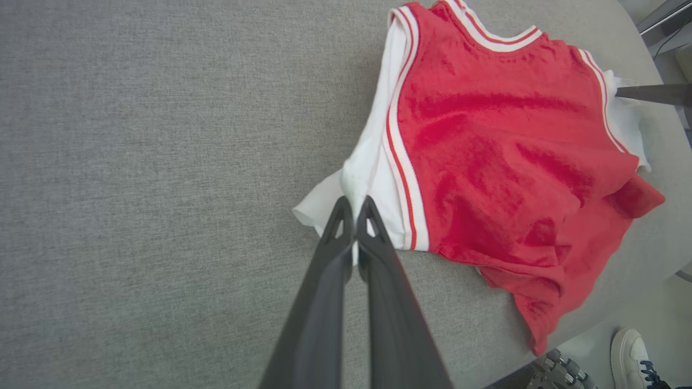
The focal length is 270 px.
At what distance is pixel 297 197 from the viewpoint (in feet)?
0.549

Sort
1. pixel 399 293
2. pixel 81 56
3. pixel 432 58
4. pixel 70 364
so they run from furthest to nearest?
pixel 432 58 → pixel 81 56 → pixel 70 364 → pixel 399 293

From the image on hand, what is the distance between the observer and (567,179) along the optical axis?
0.212 metres

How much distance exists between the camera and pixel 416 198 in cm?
18.1

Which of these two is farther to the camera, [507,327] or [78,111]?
[507,327]

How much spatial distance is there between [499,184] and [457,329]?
0.112 m

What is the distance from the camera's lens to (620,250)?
26.9cm

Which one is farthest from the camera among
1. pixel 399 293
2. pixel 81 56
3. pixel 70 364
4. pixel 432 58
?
pixel 432 58

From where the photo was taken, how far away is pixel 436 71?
203 mm

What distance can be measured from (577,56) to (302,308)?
15.32 inches

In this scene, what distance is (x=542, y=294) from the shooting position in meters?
0.197

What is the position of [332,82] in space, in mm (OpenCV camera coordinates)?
(-9, -74, 190)

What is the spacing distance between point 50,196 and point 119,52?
0.090m

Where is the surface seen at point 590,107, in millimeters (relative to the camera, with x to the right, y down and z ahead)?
(260, -82, 270)

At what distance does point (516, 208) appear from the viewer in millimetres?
167

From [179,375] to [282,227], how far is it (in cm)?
9.5

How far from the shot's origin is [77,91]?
0.463 feet

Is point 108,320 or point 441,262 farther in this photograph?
point 441,262

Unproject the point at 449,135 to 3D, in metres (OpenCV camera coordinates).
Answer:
(0.078, -0.037, 0.197)

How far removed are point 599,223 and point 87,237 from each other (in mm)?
407

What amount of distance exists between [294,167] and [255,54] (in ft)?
0.270

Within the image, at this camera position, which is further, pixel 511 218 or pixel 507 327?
pixel 507 327

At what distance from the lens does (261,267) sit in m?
0.155
